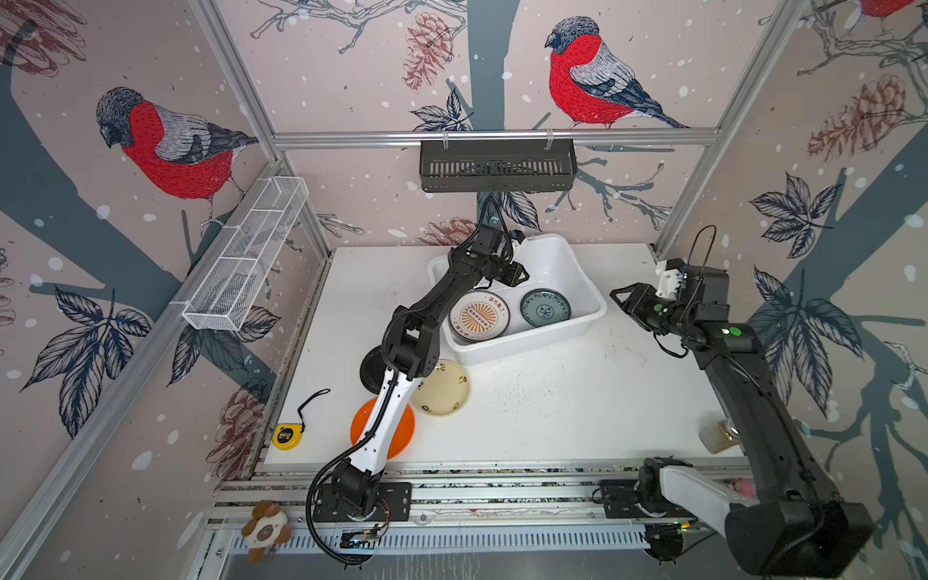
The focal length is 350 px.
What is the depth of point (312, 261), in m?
1.265
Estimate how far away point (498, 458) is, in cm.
81.0
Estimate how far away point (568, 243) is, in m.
1.047
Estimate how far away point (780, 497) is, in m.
0.390
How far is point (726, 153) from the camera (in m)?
0.957
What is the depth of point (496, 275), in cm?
91.5
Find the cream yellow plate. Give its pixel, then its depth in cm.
(443, 392), 90.0 cm
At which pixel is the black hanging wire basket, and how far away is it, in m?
(446, 165), 0.956 m
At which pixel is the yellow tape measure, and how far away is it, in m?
(286, 437), 0.821 m
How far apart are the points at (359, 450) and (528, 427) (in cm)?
39.7
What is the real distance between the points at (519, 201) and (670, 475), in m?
0.824
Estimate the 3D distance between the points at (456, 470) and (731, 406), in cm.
57.2
